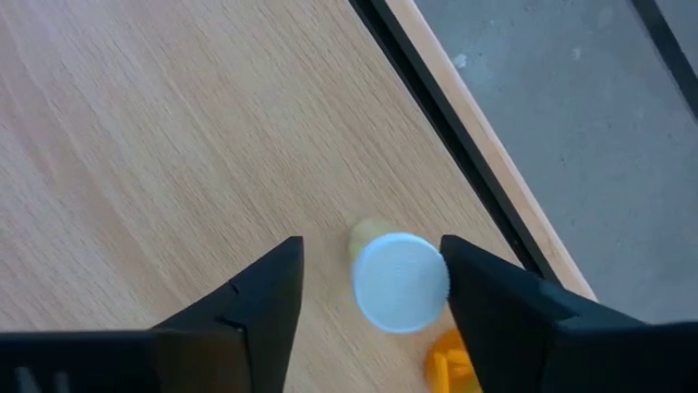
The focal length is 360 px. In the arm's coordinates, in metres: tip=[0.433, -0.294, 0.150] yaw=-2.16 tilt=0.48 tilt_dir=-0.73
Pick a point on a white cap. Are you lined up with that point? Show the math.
White cap: pixel (400, 272)
Going straight down, the gripper lands at: (381, 255)
Offset right in the image ≈ 0.003 m
Offset up in the image ≈ -0.003 m
Image right, in the arm's axes = (cos(yaw), sin(yaw)) = (cos(-2.16), sin(-2.16)) = (-0.556, -0.831)
Image up, in the arm's axes = (-sin(yaw), cos(yaw)) = (0.831, -0.556)
Move = offset right * image right + offset up * image up = 0.003 * (-0.556, -0.831) + (-0.003) * (0.831, -0.556) = (-0.004, -0.001) m
Target = tip + move = (0.433, -0.294) + (-0.004, -0.001) = (0.429, -0.295) m
Length of the move = sqrt((-0.004)^2 + (-0.001)^2) = 0.004 m
Lined up (within 0.02 m)? 0.004 < 0.02, so yes
